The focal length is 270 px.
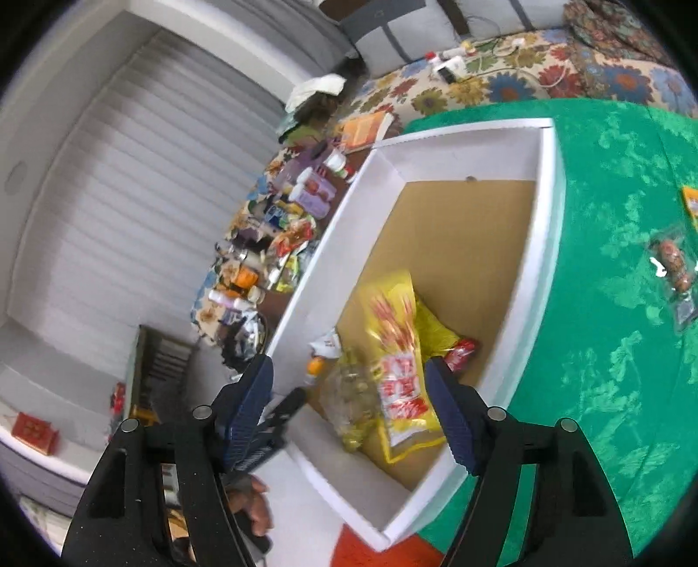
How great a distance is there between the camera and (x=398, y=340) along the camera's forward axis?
33.8cm

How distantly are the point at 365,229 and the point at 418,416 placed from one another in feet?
1.050

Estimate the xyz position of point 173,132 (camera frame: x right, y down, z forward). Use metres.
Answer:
(-1.310, -1.193, 1.489)

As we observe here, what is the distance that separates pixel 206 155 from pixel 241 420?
2243mm

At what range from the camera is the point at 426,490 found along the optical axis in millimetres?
178

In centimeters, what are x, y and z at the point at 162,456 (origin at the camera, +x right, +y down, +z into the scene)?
(-6.0, 5.5, 6.1)

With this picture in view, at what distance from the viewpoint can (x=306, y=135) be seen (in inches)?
52.91

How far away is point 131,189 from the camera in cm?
146.9

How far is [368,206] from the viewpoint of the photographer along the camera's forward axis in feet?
1.512

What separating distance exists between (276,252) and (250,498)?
67.0cm

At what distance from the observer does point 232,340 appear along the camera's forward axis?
0.740 metres

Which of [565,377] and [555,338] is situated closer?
[565,377]

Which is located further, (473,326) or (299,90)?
(299,90)

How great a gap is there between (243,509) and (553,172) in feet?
1.507

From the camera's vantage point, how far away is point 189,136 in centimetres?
157.6

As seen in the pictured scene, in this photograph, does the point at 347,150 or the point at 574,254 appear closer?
the point at 574,254

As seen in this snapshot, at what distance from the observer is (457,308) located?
33.5 centimetres
